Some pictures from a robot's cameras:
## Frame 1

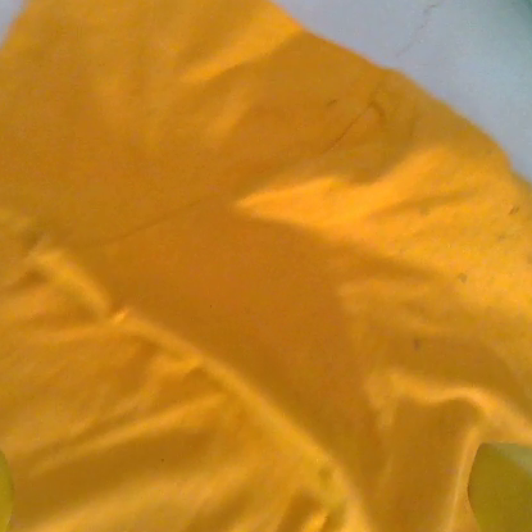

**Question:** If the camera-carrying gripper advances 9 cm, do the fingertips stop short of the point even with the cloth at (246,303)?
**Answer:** Yes.

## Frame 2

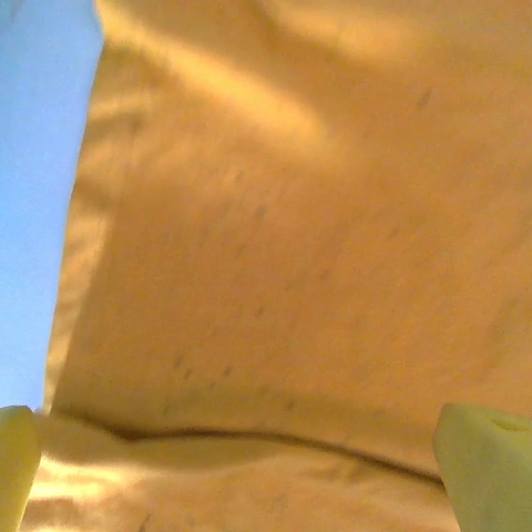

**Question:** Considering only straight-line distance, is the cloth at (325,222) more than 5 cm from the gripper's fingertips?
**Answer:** Yes.

